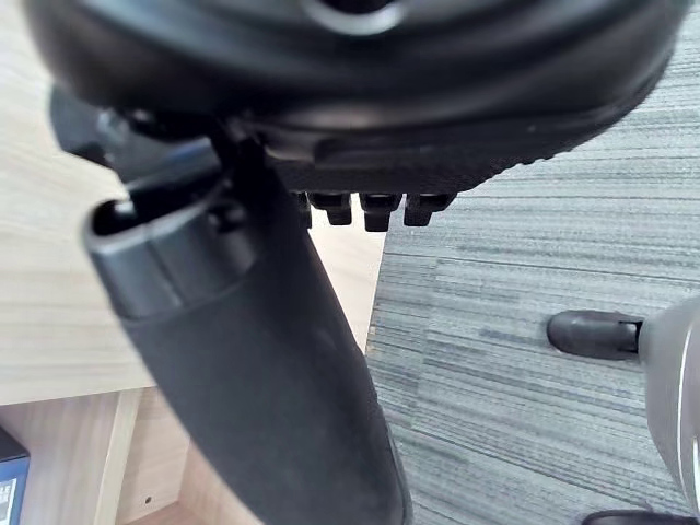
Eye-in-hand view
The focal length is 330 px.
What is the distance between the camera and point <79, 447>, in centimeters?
28.0 cm.
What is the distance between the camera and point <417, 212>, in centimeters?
13.6 cm.
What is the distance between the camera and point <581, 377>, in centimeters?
50.4 cm.
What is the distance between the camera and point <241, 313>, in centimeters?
5.1 cm.
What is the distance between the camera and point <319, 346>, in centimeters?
6.1 cm.
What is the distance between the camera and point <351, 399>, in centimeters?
6.7 cm.
